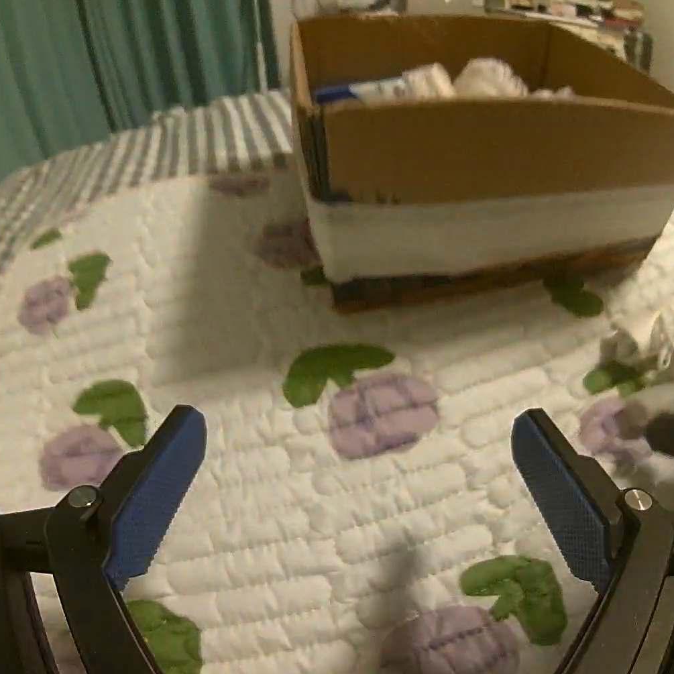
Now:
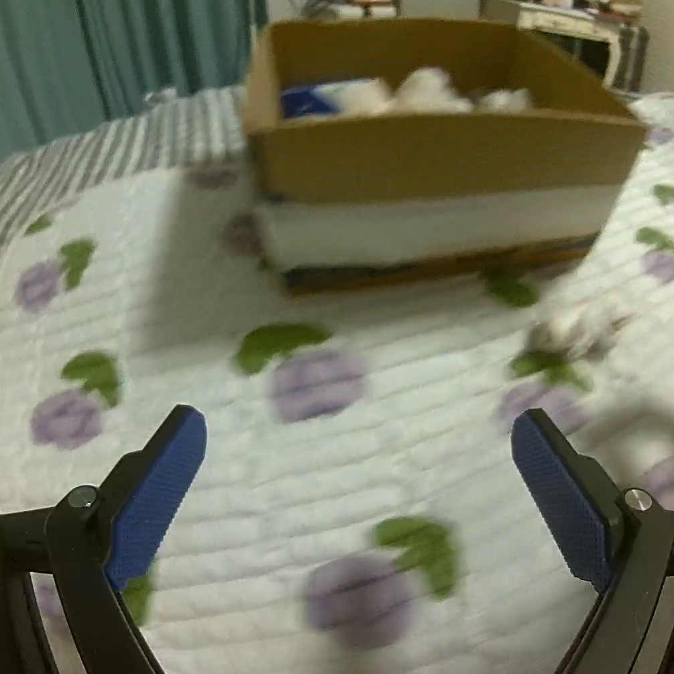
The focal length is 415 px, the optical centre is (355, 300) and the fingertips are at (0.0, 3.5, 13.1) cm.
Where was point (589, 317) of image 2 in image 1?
[665, 324]
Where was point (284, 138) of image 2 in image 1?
[344, 123]
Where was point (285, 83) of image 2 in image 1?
[316, 83]
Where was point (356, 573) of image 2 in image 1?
[444, 626]
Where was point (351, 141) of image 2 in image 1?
[413, 130]
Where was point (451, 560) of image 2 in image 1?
[547, 604]
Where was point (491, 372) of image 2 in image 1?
[567, 390]
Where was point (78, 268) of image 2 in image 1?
[91, 286]
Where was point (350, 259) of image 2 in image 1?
[411, 268]
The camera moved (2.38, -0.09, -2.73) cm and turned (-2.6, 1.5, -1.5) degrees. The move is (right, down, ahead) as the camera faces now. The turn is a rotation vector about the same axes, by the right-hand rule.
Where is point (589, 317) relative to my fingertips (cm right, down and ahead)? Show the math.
Same point in image 1: (665, 324)
Lens distortion: too large to triangulate
Depth ≈ 20.4 cm
Right of the camera ≈ 13.0 cm
Down from the camera ≈ 1.0 cm
From the fingertips = (right, down, depth) - fingertips = (13.0, 1.0, 20.4) - (0.0, 3.5, 13.1) = (13.0, -2.5, 7.3) cm
Is that point where the fingertips would close? no
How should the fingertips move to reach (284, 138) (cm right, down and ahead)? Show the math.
Same point in image 1: (344, 123)
Lens distortion: too large to triangulate
Depth ≈ 15.4 cm
Right of the camera ≈ -2.8 cm
Down from the camera ≈ -6.4 cm
From the fingertips = (right, down, depth) - fingertips = (-2.8, -6.4, 15.4) - (0.0, 3.5, 13.1) = (-2.8, -9.9, 2.3) cm
Is that point where the fingertips would close? no
